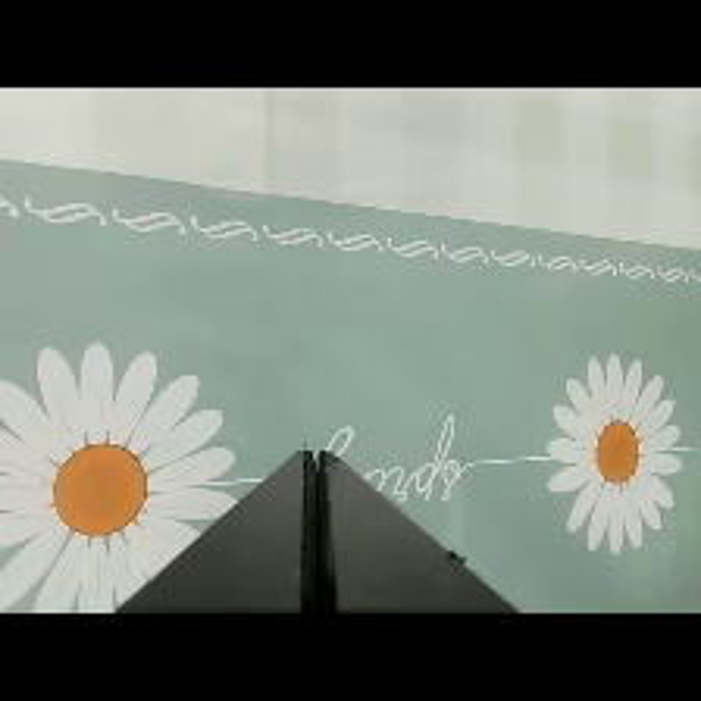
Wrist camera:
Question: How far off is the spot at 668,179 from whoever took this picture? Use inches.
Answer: approximately 19.8 inches

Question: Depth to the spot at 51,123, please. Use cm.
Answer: approximately 30.6 centimeters

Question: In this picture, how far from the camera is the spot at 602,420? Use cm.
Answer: approximately 46.5 centimeters

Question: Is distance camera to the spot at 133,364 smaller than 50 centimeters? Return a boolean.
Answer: true

